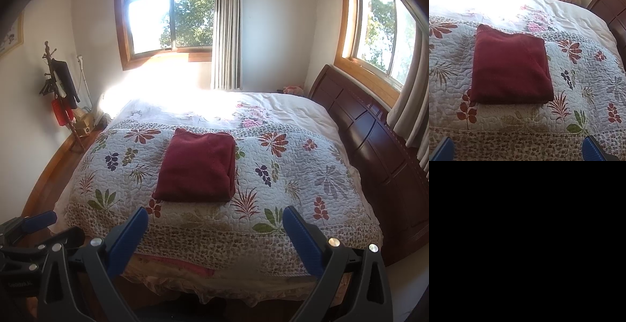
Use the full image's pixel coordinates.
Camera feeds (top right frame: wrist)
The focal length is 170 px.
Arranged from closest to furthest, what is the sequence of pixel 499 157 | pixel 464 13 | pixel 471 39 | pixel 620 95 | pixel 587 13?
pixel 499 157 < pixel 471 39 < pixel 620 95 < pixel 464 13 < pixel 587 13

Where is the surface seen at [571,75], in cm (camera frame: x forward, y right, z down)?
(71.3, 18.5, -2.2)

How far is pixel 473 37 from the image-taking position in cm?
63.9

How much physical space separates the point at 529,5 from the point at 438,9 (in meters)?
0.72

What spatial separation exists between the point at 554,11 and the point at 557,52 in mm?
838

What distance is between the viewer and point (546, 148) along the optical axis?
0.52 meters

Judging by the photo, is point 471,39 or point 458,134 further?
point 471,39

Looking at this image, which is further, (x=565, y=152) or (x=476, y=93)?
(x=565, y=152)

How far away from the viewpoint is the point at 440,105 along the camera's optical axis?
1.438 feet

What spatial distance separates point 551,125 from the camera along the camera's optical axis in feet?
1.67

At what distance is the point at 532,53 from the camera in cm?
54.4

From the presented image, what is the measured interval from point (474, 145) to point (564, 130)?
28.1 cm

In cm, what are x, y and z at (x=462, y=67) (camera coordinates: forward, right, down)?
(53.2, -21.1, -4.3)

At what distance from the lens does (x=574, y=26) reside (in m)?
1.27

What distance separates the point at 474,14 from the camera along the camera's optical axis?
43.17 inches

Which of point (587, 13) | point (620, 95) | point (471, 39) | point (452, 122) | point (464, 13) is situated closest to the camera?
point (452, 122)

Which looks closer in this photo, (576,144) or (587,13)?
(576,144)

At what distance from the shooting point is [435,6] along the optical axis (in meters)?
1.08

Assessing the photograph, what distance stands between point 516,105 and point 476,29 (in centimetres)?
38.4

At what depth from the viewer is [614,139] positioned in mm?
587

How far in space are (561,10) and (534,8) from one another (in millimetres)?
247

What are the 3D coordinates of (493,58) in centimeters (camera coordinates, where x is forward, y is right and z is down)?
(49.3, -9.7, -6.5)

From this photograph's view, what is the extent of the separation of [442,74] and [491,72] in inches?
6.26
